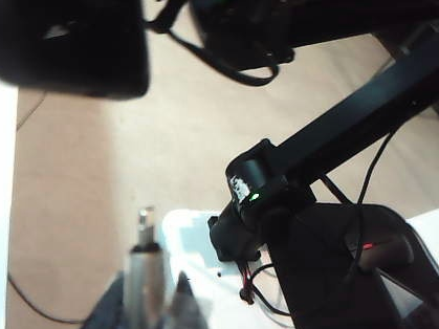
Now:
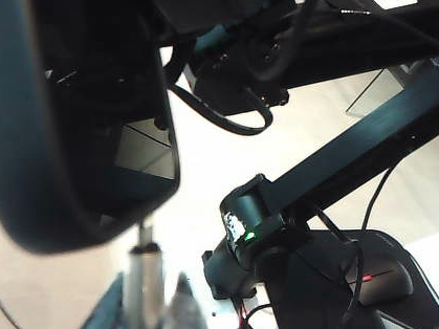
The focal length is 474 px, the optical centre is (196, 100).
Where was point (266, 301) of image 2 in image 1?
[269, 262]
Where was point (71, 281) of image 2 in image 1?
[80, 258]
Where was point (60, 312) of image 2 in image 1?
[69, 288]
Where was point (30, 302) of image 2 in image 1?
[41, 277]
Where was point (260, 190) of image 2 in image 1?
[264, 154]
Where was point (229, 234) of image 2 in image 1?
[235, 196]
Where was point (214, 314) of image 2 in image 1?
[219, 275]
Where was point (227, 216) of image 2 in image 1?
[233, 179]
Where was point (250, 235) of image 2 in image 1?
[255, 196]
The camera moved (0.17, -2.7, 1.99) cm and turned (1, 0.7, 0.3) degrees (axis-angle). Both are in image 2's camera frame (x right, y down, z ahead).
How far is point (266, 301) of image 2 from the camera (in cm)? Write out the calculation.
Match in image 1: (269, 262)
Lens distortion: small
Without the rotation = (269, 262) rotated by (-1, -0.7, -0.3) degrees = (264, 271)
Shift in y = 271 - 301 = -30 px
Pixels from centre = 271 - 100 = 171 px
Depth = (focal length * move down - pixels from centre * move ahead) / shift = (474 * (-2.7) - 171 * 1.99) / (-30) = (-1279.8 - 340.29) / (-30) = -1620.09 / (-30) = 54.0 cm
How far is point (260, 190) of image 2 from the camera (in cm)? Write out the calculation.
Match in image 1: (264, 154)
Lens distortion: small
Without the rotation = (264, 154) rotated by (-1, -0.7, -0.3) degrees = (259, 162)
Shift in y = 162 - 190 = -28 px
Pixels from centre = 162 - 100 = 62 px
Depth = (focal length * move down - pixels from centre * move ahead) / shift = (474 * (-2.7) - 62 * 1.99) / (-28) = (-1279.8 - 123.38) / (-28) = -1403.18 / (-28) = 50.1 cm
